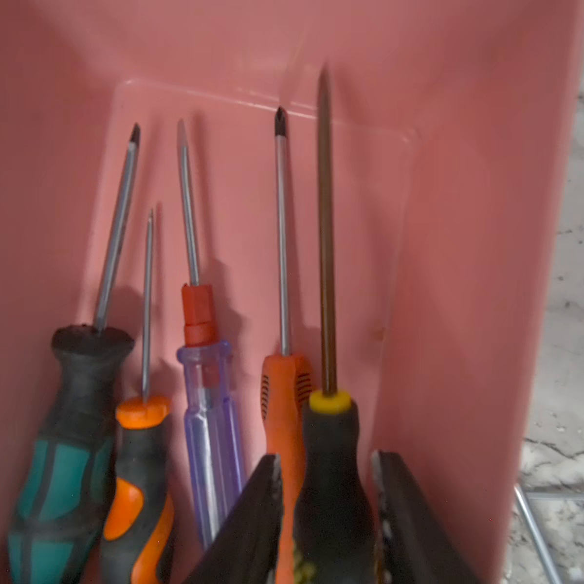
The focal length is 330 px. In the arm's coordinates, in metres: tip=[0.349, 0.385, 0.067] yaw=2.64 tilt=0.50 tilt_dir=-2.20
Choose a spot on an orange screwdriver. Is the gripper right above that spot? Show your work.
Orange screwdriver: at (285, 370)
Spot straight below the gripper: (314, 418)
Gap right in the image ≈ -0.012 m
Gap up in the image ≈ 0.024 m
Image right, in the arm's axes = (cos(yaw), sin(yaw)) = (cos(2.64), sin(2.64)) = (-0.877, 0.481)
Image up, in the arm's axes = (-sin(yaw), cos(yaw)) = (-0.481, -0.877)
Move = gap right × image right + gap up × image up = -0.012 × (-0.877, 0.481) + 0.024 × (-0.481, -0.877) = (-0.001, -0.027) m
Target = tip + move = (0.349, 0.385) + (-0.001, -0.027) = (0.348, 0.358) m
Length of the move = √((-0.001)² + (-0.027)²) = 0.027 m
Lined up (within 0.02 m)? 0.027 ≥ 0.02, so no
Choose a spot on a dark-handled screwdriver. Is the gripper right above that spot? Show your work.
Dark-handled screwdriver: at (64, 500)
Spot straight below the gripper: (314, 418)
Gap right in the image ≈ -0.089 m
Gap up in the image ≈ -0.018 m
Image right, in the arm's axes = (cos(yaw), sin(yaw)) = (cos(2.64), sin(2.64)) = (-0.877, 0.481)
Image up, in the arm's axes = (-sin(yaw), cos(yaw)) = (-0.481, -0.877)
Move = gap right × image right + gap up × image up = -0.089 × (-0.877, 0.481) + (-0.018) × (-0.481, -0.877) = (0.087, -0.027) m
Target = tip + move = (0.349, 0.385) + (0.087, -0.027) = (0.436, 0.358) m
Length of the move = √(0.087² + (-0.027)²) = 0.091 m
Lined up (within 0.02 m)? 0.091 ≥ 0.02, so no
